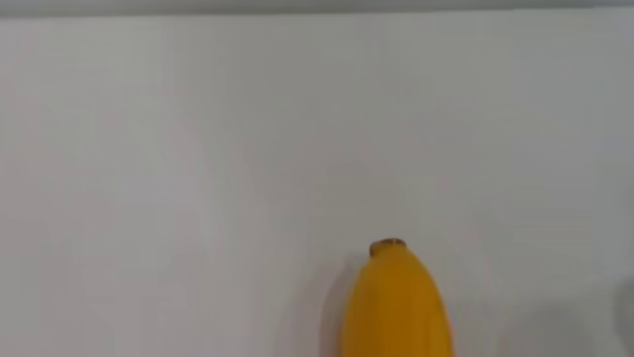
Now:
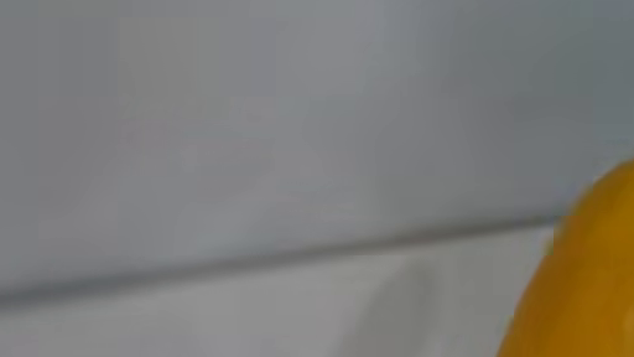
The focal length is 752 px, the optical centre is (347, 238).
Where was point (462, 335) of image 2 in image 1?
[343, 103]
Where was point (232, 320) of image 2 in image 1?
[80, 76]
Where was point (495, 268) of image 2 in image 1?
[368, 46]
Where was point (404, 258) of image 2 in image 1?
[272, 30]
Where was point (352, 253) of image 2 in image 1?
[215, 21]
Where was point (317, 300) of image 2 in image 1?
[180, 64]
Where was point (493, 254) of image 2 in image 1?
[364, 33]
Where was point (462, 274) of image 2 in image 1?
[335, 49]
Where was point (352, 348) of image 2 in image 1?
[226, 111]
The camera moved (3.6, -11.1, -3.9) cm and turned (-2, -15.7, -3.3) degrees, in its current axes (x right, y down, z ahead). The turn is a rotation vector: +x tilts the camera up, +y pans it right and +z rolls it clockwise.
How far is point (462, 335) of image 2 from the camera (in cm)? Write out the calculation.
In image 1: (343, 103)
Lens distortion: small
Corrected for the turn = (343, 103) rotated by (2, 15.7, 3.3) degrees = (564, 76)
Shift in y = 76 - 335 = -259 px
Pixels from centre = 76 - 238 = -162 px
Depth = (focal length * move down - pixels from centre * move ahead) / shift = (752 * (-11.1) - (-162) * (-3.9)) / (-259) = (-8347.2 - 631.8) / (-259) = -8979 / (-259) = 34.7 cm
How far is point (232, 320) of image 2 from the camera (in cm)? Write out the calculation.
In image 1: (80, 76)
Lens distortion: small
Corrected for the turn = (80, 76) rotated by (2, 15.7, 3.3) degrees = (305, 49)
Shift in y = 49 - 320 = -271 px
Pixels from centre = 49 - 238 = -189 px
Depth = (focal length * move down - pixels from centre * move ahead) / shift = (752 * (-11.1) - (-189) * (-3.9)) / (-271) = (-8347.2 - 737.1) / (-271) = -9084.3 / (-271) = 33.5 cm
